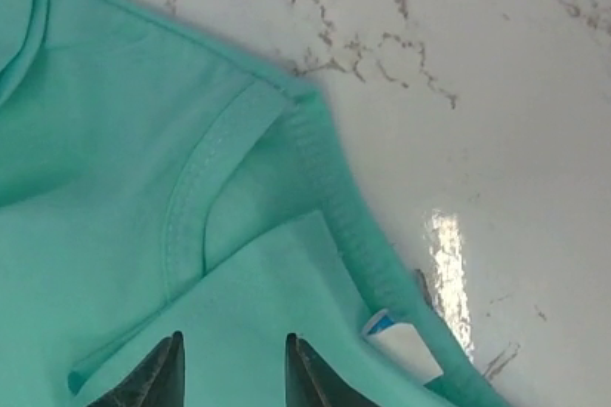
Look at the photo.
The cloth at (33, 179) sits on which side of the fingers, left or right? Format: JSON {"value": "left"}
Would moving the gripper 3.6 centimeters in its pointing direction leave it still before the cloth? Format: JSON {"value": true}
